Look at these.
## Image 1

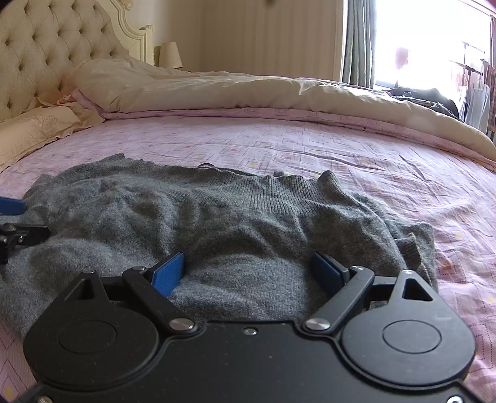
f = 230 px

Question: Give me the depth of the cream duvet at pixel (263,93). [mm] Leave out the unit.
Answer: 561

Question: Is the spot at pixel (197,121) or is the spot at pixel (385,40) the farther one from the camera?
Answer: spot at pixel (385,40)

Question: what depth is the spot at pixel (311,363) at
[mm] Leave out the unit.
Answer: 42

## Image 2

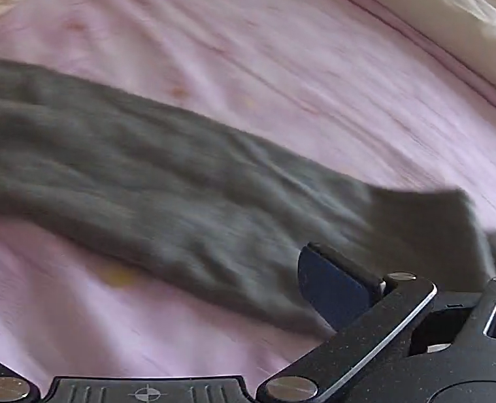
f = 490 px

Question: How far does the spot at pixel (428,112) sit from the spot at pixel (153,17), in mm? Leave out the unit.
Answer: 302

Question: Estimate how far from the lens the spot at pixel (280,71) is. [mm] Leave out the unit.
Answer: 372

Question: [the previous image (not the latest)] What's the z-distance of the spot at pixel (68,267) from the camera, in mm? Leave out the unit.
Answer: 110

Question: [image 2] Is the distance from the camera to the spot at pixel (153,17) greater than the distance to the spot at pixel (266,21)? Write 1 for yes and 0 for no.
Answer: 0

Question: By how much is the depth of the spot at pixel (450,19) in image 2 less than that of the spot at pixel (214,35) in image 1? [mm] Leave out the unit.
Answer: 1247

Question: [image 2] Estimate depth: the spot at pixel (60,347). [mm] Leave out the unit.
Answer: 151

